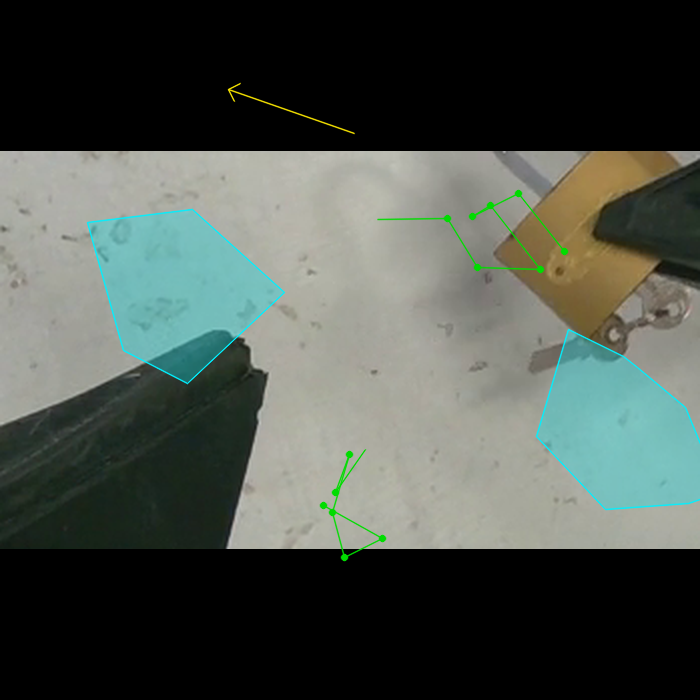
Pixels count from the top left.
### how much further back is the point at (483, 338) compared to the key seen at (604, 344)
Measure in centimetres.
about 8.9 cm

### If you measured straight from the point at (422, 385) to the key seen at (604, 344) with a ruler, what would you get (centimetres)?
about 9.5 cm

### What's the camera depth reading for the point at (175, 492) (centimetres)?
about 12.7 cm

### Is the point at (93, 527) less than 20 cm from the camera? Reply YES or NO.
YES

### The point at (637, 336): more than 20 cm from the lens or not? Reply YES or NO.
YES

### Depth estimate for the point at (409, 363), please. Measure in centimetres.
about 39.4 cm

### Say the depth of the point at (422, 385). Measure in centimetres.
about 39.4 cm

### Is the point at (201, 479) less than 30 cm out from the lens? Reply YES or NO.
YES

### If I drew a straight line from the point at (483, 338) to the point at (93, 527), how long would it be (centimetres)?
about 32.3 cm

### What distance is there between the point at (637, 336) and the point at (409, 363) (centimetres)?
about 15.1 cm

